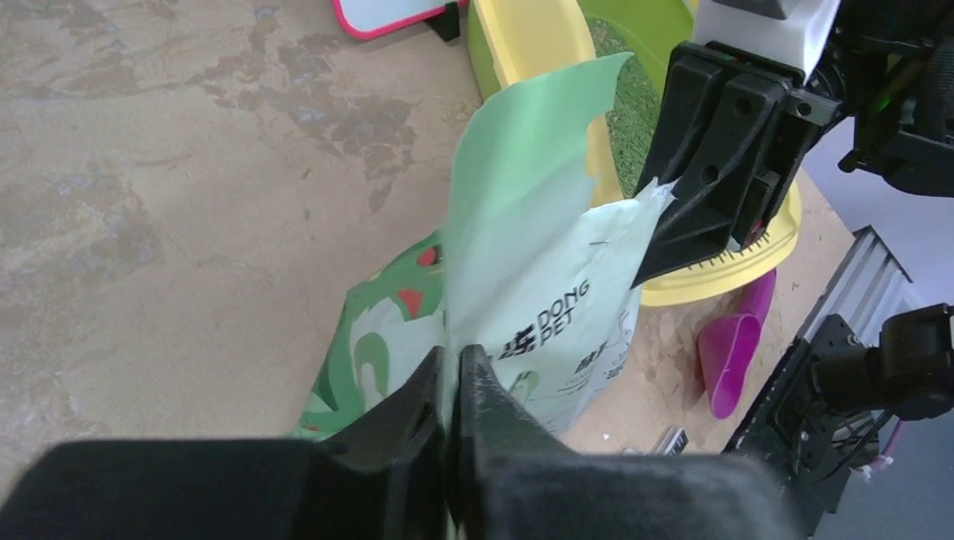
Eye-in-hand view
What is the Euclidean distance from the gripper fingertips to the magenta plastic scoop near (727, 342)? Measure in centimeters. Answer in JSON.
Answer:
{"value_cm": 36.2}
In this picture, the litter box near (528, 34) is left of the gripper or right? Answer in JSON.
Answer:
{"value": "right"}
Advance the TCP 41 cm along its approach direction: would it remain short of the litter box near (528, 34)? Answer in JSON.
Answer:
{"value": false}
